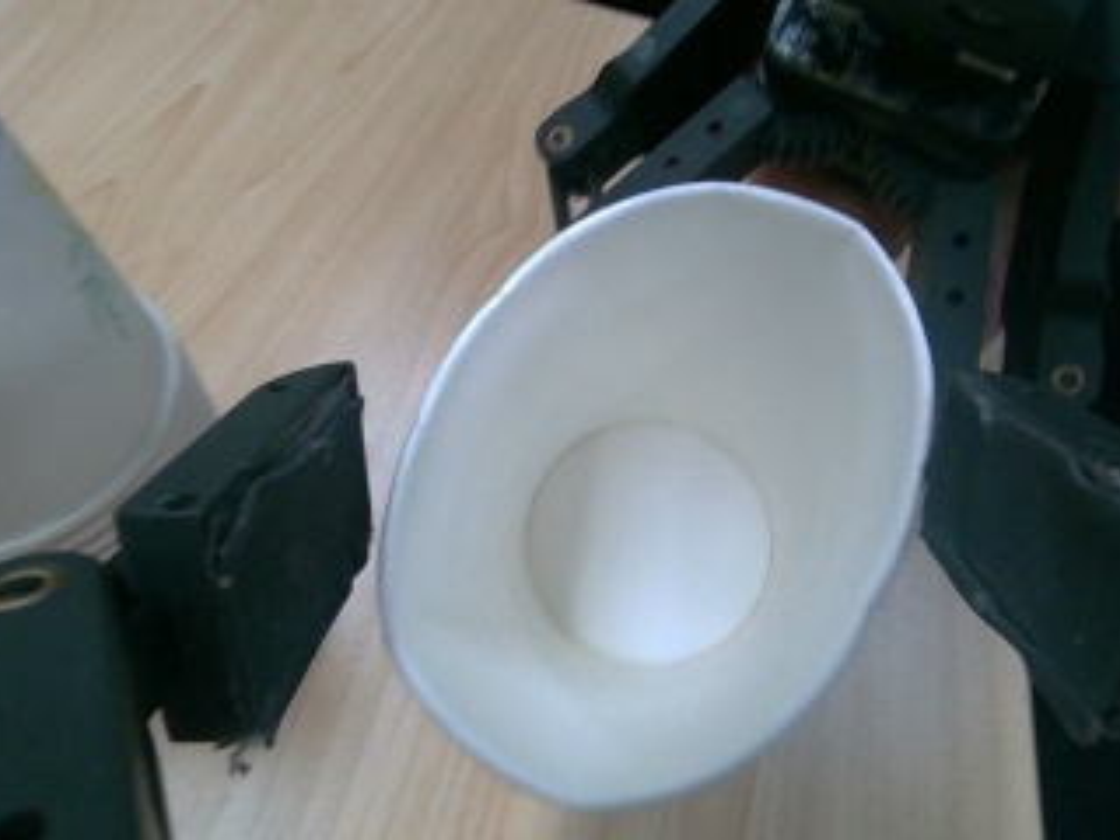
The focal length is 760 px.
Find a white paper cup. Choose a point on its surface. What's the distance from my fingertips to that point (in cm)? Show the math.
Where the fingertips would meet: pixel (670, 433), depth ≈ 11.2 cm
White paper cup: pixel (649, 505), depth ≈ 12.8 cm
Ahead = object depth − fingertip depth = 12.8 − 11.2 = 1.6 cm
Right of the fingertips ≈ -0.2 cm
Down from the fingertips ≈ 1.2 cm
Straight-line distance = √(ahead² + right² + down²) = √(1.6² + (-0.2)² + 1.2²) = 2.0 cm
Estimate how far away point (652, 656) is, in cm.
11.9
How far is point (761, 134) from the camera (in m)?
0.147
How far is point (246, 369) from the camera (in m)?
0.273
